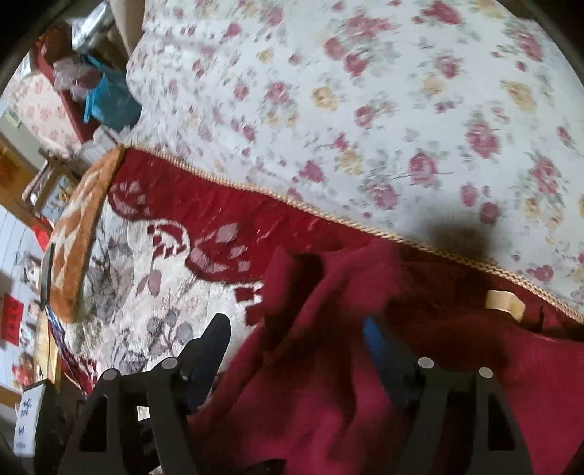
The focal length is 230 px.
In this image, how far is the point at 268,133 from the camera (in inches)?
8.75

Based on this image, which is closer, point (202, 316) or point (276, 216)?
point (202, 316)

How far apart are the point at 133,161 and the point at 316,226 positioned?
0.390 meters

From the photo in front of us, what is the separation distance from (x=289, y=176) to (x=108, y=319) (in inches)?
14.98

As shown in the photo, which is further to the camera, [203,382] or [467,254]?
[467,254]

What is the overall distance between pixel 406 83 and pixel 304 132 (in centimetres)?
11.1

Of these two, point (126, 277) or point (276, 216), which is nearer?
point (276, 216)

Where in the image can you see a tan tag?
(506, 303)

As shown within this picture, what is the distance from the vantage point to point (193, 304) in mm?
227

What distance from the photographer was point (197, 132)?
0.292 metres

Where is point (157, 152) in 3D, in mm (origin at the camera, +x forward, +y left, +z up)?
(348, 267, 211)

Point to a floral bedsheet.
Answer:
(365,110)

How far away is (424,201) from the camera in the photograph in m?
0.165

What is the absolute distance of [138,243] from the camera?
329mm

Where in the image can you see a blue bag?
(110,99)

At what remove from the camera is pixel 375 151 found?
167 millimetres

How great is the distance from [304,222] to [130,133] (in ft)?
2.126

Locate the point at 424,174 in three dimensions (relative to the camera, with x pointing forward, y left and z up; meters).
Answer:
(0.151, -0.106, 0.069)

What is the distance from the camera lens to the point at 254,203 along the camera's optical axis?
0.283m

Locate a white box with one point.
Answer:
[29,420]

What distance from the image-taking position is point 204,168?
13.35 inches
